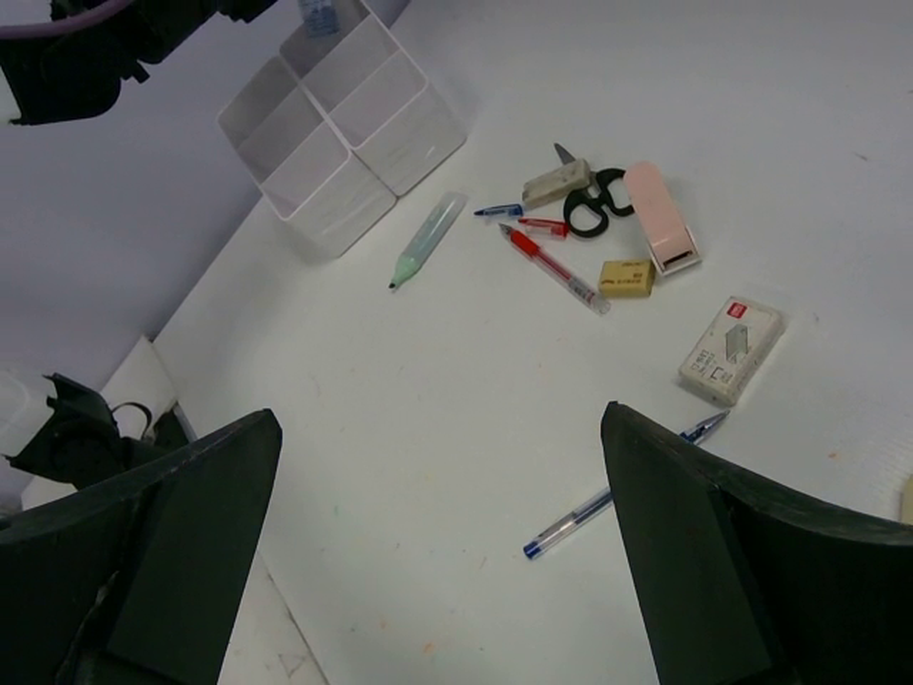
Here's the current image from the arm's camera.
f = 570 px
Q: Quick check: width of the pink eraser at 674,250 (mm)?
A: 22 mm or so.
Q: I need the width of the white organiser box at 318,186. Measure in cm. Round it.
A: Somewhere near 9 cm.
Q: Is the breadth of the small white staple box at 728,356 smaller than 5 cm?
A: Yes.
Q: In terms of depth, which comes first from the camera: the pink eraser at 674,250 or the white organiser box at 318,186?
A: Going with the pink eraser.
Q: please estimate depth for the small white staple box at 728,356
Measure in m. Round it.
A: 0.30 m.
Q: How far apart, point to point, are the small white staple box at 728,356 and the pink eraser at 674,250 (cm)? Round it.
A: About 7 cm apart.
